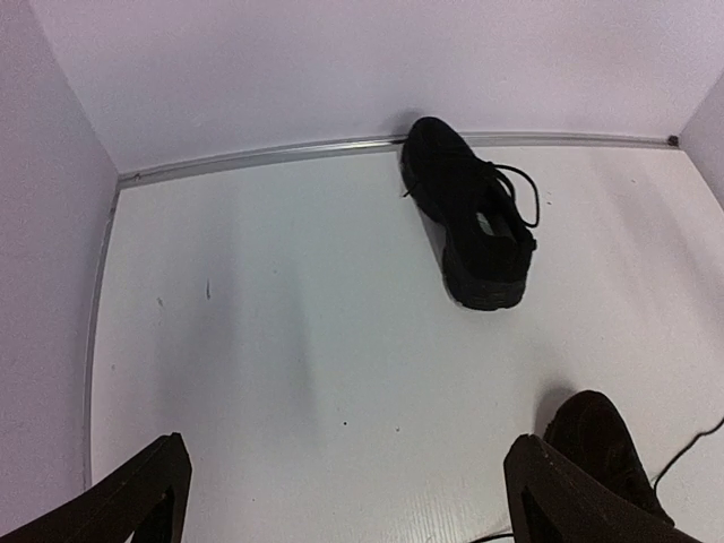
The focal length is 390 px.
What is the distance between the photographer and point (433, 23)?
0.420m

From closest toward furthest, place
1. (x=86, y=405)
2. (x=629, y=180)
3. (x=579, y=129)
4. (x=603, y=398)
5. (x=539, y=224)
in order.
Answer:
1. (x=603, y=398)
2. (x=86, y=405)
3. (x=539, y=224)
4. (x=629, y=180)
5. (x=579, y=129)

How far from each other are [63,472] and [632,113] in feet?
3.431

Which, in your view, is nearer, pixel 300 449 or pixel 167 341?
pixel 300 449

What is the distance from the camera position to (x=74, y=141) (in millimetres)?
415

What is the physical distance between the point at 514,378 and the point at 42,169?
1.947 ft

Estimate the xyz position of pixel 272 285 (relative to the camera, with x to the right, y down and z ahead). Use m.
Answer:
(-0.092, 0.024, 0.434)

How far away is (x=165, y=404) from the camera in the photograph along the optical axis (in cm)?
36.1

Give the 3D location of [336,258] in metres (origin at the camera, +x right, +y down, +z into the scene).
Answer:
(-0.019, -0.007, 0.453)

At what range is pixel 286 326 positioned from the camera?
41.0 centimetres

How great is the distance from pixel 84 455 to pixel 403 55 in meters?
0.632

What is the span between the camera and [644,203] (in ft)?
1.703

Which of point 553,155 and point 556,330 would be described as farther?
point 553,155

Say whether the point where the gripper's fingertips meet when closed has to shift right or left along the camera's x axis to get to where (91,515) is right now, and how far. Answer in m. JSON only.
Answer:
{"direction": "left", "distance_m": 0.051}

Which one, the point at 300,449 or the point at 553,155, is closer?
the point at 300,449

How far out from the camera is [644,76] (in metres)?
0.502

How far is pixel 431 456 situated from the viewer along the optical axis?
0.344 meters

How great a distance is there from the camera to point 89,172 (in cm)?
45.6

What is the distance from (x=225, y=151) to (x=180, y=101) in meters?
0.114

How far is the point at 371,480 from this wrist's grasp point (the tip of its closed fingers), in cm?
28.6

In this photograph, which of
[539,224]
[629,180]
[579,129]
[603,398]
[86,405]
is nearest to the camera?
[603,398]

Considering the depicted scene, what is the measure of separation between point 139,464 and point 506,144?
2.045 feet

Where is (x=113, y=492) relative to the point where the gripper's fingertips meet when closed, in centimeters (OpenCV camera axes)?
(-5.0, -0.4, -3.4)

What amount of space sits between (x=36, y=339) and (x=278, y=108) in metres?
0.426

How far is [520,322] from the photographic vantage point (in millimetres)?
415

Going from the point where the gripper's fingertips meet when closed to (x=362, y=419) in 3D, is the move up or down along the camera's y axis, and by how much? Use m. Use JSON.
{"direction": "down", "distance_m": 0.102}

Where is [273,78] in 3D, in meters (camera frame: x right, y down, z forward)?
(-0.105, -0.246, 0.463)
